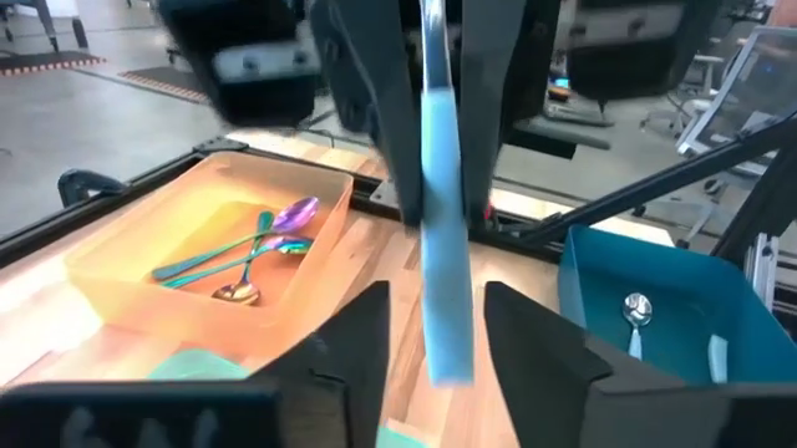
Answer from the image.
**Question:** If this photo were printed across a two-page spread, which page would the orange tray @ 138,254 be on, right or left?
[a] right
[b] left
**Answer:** b

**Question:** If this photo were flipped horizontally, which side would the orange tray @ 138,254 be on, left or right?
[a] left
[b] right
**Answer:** b

